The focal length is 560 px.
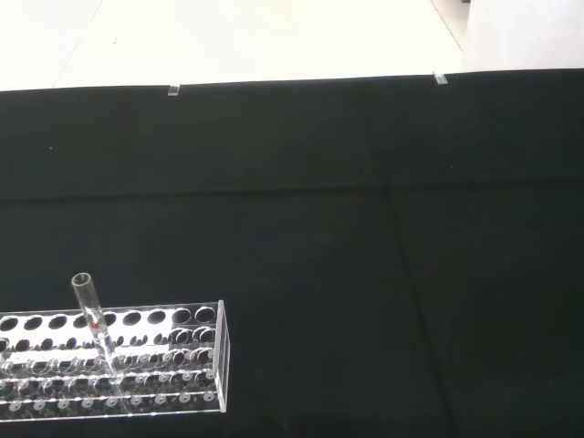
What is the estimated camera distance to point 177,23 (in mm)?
2611

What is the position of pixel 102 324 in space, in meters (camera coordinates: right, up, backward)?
(-0.174, -0.095, -0.510)

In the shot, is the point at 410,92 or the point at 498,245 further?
the point at 410,92

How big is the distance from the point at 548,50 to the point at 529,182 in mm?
631

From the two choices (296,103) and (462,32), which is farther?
(462,32)

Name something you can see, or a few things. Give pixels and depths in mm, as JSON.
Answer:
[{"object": "rack", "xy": [119, 360], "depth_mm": 534}]

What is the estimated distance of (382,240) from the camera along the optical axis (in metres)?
0.725

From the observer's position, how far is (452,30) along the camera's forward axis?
2540 mm

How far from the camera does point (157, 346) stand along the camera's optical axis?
534 millimetres

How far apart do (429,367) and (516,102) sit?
1.953ft

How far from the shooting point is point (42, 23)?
92.27 inches

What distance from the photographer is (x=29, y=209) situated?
777 millimetres

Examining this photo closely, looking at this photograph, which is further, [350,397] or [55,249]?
[55,249]

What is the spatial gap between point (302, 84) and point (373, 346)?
0.596m

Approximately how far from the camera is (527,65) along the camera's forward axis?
1395 millimetres

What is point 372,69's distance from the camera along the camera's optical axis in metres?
2.278

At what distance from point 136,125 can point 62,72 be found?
1.530 meters

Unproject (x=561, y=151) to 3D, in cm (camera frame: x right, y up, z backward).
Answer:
(41.4, 10.7, -87.2)
